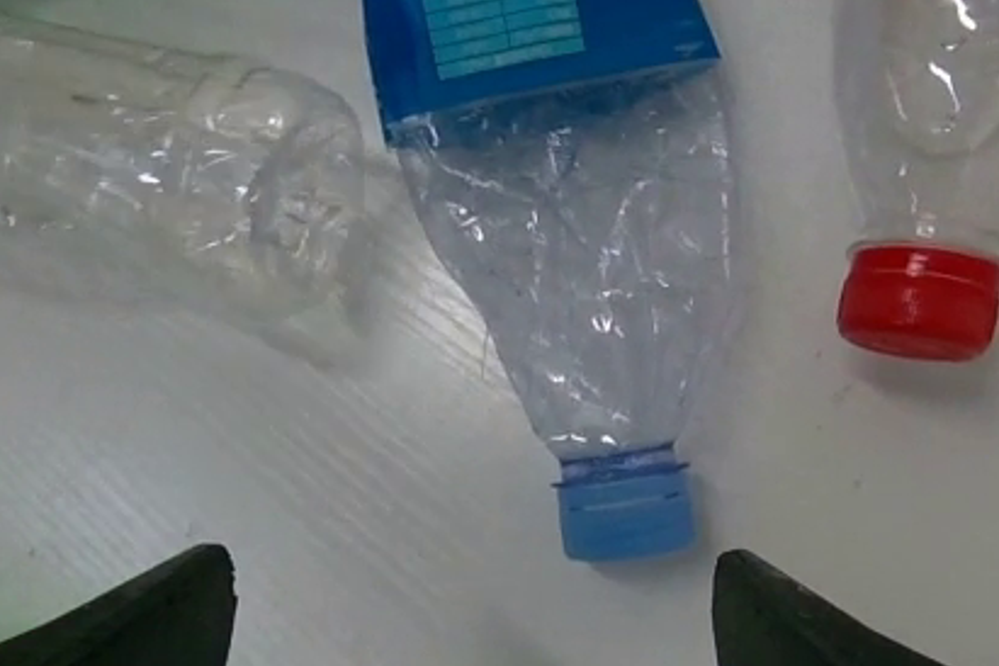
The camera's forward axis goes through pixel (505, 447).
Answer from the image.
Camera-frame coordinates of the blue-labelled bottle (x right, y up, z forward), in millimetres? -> [9, 87, 215]
